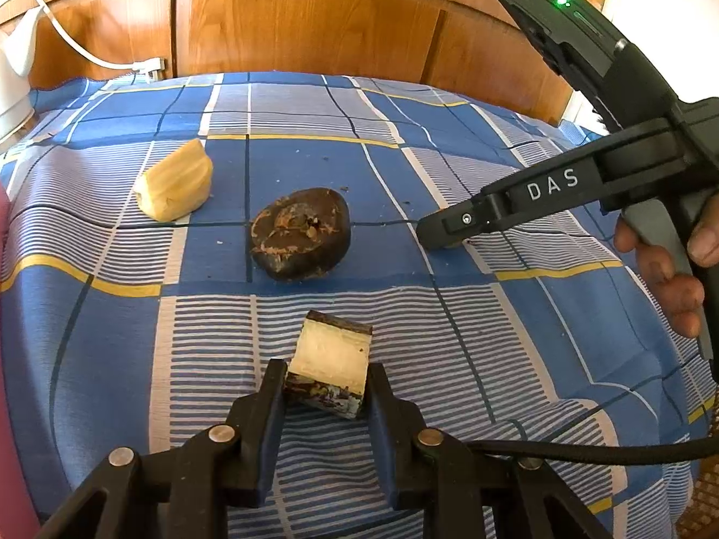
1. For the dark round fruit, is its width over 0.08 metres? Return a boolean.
False
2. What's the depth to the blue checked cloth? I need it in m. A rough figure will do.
Roughly 0.14 metres.
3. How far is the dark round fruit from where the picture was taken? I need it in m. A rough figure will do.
Roughly 0.14 metres.
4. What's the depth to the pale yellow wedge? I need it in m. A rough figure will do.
Roughly 0.16 metres.
